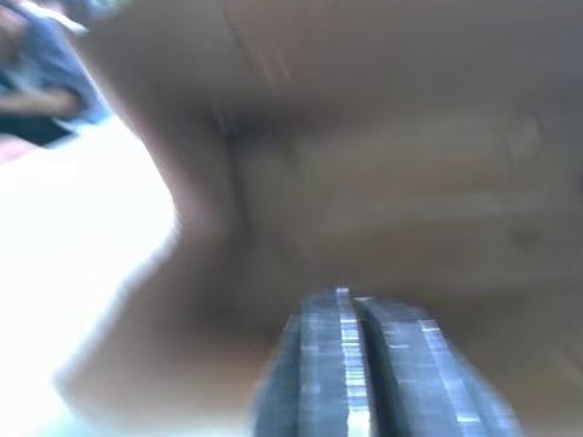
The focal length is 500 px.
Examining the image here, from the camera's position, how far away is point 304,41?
210mm

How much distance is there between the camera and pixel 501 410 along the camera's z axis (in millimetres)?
61

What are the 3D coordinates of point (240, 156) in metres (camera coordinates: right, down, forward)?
(-0.024, -0.029, 0.246)

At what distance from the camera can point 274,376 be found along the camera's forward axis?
0.066m

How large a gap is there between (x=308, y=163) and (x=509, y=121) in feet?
0.325

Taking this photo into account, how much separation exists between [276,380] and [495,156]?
210 millimetres

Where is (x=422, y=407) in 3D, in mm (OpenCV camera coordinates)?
(17, 24, 61)

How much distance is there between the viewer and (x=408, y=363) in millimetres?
67

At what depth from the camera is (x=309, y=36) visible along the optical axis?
0.209m

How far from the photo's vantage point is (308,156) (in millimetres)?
248

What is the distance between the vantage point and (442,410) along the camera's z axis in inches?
2.37

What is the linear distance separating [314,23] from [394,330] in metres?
0.162

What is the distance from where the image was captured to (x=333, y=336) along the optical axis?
7.3 cm

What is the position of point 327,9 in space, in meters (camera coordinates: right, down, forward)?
(0.014, -0.081, 0.200)

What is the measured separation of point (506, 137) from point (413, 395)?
0.208 meters

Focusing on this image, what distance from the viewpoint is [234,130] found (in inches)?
9.33
